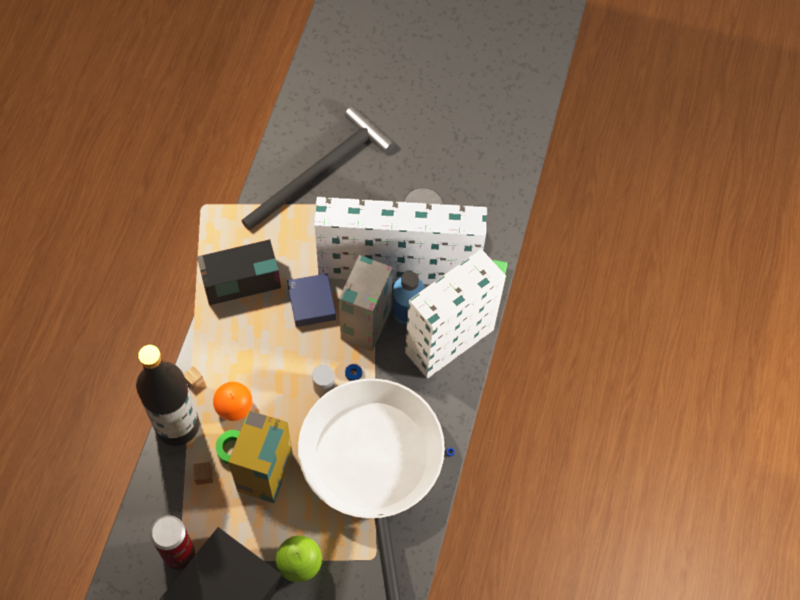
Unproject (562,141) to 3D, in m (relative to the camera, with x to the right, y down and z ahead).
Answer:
(0.403, -0.393, 3.117)

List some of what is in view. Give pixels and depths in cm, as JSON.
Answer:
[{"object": "bottle", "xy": [404, 294], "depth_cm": 212.2}, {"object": "box", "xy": [453, 313], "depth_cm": 198.8}]

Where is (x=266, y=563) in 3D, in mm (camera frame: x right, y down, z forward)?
(-209, 412, 1969)

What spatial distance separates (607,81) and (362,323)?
138.3cm

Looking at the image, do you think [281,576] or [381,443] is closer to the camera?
[281,576]

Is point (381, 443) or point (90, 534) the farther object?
point (90, 534)

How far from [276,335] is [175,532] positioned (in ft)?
1.407

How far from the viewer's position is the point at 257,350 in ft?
7.161

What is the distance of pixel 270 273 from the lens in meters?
2.173

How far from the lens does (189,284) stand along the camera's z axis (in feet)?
9.590

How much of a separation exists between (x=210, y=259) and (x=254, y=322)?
13.5 centimetres

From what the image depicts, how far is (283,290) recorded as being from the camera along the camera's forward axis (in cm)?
223.4

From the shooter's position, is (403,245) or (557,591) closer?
(403,245)

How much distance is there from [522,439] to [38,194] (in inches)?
50.79

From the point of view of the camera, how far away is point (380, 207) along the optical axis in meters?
2.087

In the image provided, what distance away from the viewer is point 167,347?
285.4 centimetres

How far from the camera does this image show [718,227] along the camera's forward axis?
9.917 ft

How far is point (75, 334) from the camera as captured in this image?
112.67 inches
